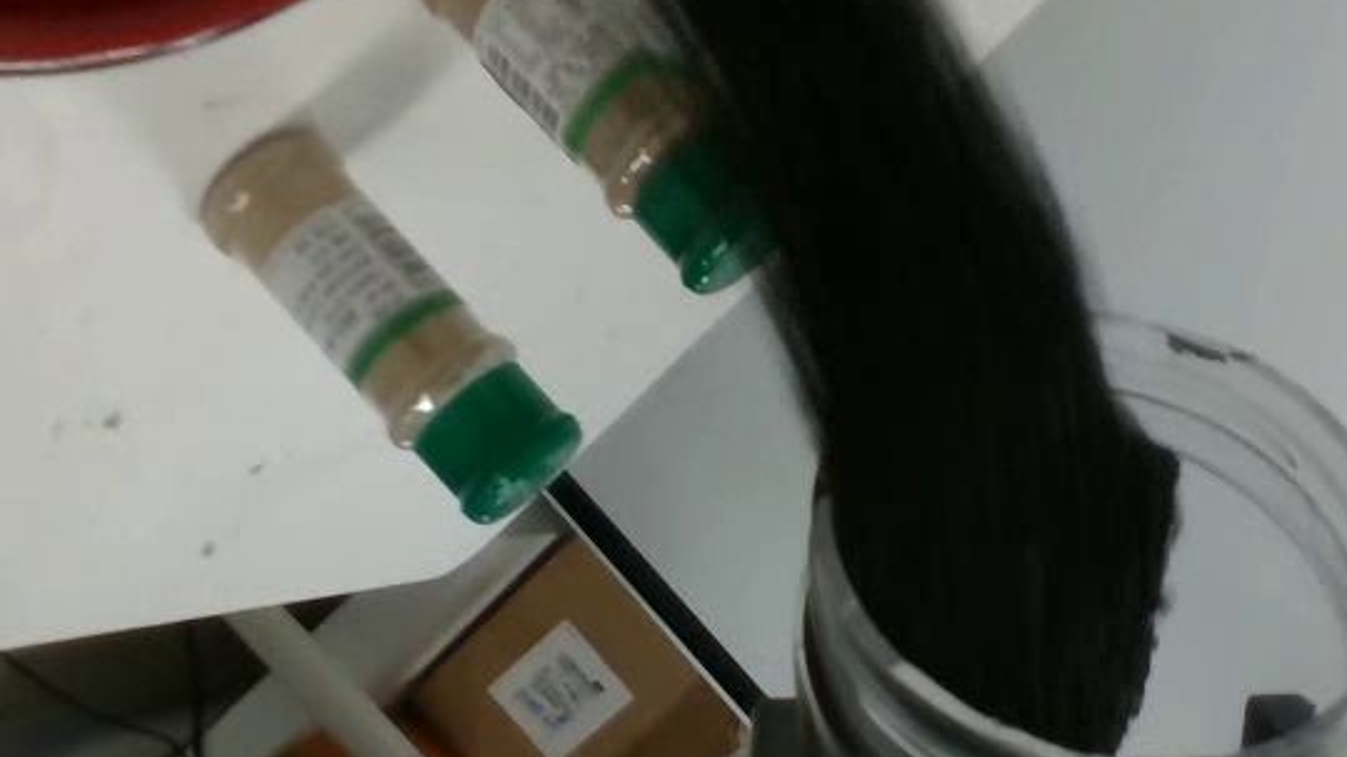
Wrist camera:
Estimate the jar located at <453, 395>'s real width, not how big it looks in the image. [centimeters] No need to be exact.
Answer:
3
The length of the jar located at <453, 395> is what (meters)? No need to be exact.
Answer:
0.11
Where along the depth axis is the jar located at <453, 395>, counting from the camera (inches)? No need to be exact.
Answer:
14
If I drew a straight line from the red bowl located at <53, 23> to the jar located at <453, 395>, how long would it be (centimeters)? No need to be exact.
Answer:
16
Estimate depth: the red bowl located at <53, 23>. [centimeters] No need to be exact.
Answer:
20
